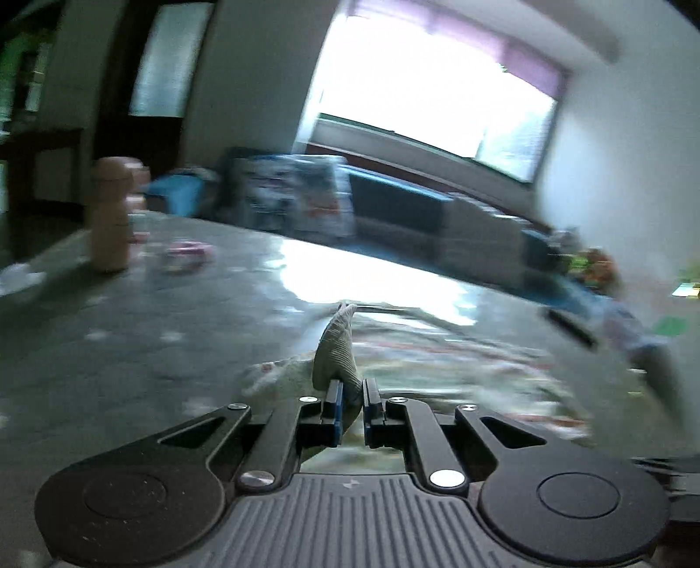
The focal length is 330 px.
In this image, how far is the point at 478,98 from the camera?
2.248 metres

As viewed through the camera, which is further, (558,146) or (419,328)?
(558,146)

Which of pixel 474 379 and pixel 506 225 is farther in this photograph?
pixel 506 225

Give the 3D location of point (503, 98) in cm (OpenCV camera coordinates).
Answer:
(134.4, -185.7, 222.8)

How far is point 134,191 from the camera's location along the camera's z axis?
336 millimetres

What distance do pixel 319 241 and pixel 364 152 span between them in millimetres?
1183

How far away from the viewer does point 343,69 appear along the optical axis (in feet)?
7.039

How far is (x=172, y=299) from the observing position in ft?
1.174

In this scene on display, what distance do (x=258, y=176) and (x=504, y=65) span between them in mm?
2398

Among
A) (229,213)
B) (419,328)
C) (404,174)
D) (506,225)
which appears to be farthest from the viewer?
(404,174)

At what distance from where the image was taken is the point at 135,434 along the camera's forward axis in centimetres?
19.6

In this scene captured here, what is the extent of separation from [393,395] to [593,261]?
7.065 ft

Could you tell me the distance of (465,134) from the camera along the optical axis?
242.7cm

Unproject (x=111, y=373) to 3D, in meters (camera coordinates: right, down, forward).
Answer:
(-0.220, 0.062, 0.232)

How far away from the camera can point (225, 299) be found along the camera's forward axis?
15.42 inches

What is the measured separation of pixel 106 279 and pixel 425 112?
2733 millimetres

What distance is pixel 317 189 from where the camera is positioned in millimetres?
1607

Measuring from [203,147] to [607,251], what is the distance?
2.735 meters

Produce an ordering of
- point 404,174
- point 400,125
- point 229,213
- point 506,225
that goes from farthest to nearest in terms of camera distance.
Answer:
point 400,125 → point 404,174 → point 506,225 → point 229,213

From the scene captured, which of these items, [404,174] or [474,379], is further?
[404,174]

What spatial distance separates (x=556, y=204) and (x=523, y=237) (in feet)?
2.717

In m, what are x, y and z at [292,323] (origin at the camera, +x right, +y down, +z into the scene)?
(-0.073, 0.020, 0.389)

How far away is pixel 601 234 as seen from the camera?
173.0 cm
